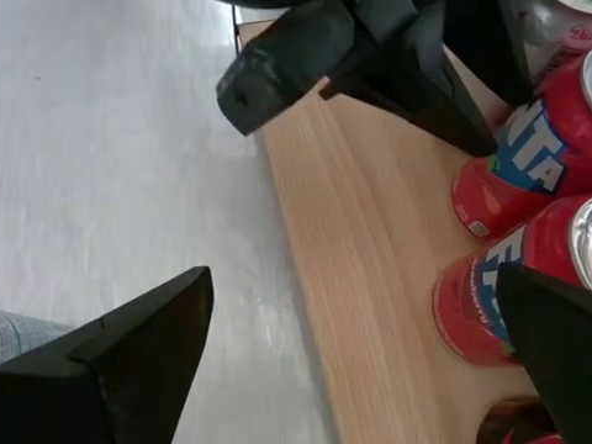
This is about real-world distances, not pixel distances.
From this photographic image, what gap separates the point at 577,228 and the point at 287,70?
121 millimetres

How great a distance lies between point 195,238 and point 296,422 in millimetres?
149

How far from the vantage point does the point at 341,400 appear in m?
0.229

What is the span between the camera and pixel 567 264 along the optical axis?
0.142m

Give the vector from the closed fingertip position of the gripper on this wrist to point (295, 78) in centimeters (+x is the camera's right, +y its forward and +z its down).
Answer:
(-1.6, 0.7, -6.0)

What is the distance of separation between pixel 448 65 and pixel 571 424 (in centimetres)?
12.7

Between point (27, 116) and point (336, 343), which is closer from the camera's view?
point (336, 343)

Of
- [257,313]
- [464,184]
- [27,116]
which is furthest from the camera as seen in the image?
[27,116]

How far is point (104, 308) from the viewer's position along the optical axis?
0.924 feet

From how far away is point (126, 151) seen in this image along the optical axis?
1.073 ft

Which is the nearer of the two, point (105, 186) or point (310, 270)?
point (310, 270)

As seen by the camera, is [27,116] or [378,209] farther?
[27,116]

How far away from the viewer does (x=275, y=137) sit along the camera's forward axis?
0.951 ft

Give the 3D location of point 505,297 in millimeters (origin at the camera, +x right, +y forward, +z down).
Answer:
(54, 99, 19)

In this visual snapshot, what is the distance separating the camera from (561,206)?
6.13 inches

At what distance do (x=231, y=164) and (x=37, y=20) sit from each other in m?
0.235

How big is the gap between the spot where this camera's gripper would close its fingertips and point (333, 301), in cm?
14.4

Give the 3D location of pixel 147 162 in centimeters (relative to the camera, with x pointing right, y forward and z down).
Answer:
(-11.9, 32.4, -4.8)

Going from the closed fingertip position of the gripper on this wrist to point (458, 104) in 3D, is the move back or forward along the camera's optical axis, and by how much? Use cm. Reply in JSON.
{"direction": "forward", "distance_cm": 5.1}

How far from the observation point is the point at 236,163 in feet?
1.078

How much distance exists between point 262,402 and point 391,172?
183 millimetres

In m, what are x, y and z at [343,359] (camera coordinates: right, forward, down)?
(0.029, 0.236, 0.082)

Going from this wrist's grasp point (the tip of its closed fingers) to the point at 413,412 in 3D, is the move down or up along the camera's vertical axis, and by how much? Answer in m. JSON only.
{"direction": "down", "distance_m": 0.093}

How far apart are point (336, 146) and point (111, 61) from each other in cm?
22.4

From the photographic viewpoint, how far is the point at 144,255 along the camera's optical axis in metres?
0.298

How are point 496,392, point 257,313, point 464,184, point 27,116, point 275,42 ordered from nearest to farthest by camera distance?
point 275,42, point 496,392, point 464,184, point 257,313, point 27,116

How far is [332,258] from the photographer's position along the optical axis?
0.848 ft
